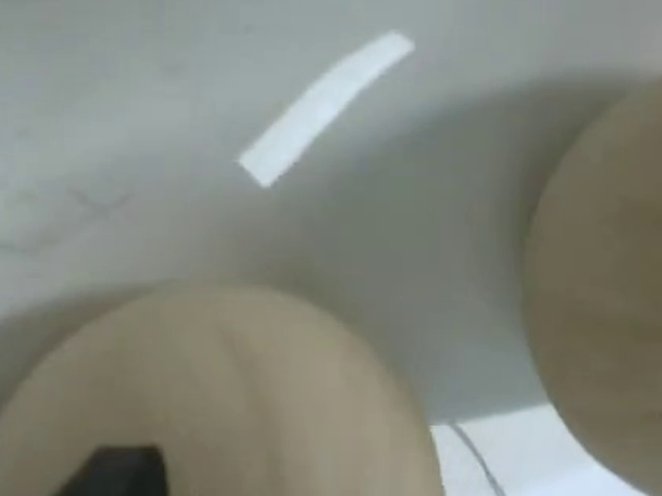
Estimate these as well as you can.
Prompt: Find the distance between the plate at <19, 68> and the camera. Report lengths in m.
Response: Estimated at 0.140 m.

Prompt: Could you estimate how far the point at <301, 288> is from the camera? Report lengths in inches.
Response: 6.5 in.

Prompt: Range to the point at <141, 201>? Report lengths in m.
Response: About 0.155 m.

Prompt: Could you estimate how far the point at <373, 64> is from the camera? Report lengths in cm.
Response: Depth: 15.8 cm.

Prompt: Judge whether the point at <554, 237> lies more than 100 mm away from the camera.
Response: yep

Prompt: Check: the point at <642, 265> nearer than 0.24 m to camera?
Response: yep

